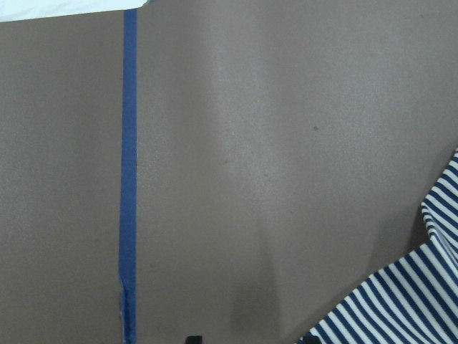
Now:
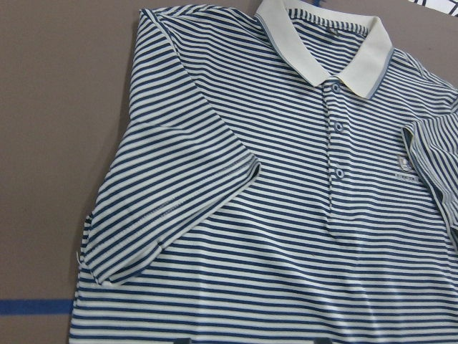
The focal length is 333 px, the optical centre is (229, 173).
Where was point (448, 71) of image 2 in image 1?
out of view
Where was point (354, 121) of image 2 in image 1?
out of view
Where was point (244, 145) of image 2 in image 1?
out of view
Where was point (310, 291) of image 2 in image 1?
out of view
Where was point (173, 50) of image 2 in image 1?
out of view
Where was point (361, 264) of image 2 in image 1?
out of view
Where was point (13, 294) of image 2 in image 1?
out of view
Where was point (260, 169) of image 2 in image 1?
out of view
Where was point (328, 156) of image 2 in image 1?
out of view
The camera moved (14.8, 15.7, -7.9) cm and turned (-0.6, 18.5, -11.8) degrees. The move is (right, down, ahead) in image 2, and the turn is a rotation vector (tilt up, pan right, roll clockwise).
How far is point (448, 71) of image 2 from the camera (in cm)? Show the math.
In image 1: out of view, so can't triangulate
Depth ≈ 46.3 cm
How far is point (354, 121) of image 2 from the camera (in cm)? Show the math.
In image 1: out of view, so can't triangulate
Depth ≈ 36.8 cm
